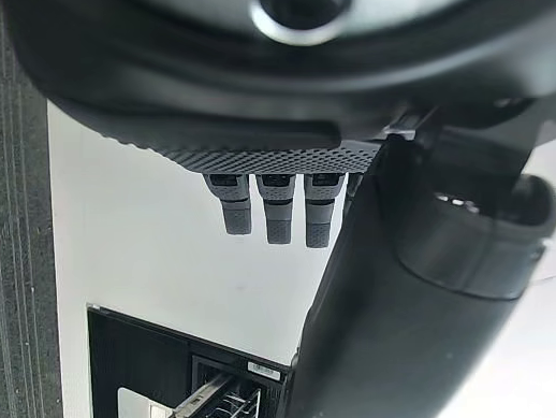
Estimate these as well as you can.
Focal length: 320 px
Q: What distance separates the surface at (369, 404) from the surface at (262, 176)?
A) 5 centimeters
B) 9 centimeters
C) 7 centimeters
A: B)
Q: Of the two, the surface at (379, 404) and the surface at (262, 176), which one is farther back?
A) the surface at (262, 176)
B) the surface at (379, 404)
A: A)
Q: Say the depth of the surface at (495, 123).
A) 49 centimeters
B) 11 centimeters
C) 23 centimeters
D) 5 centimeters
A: D)
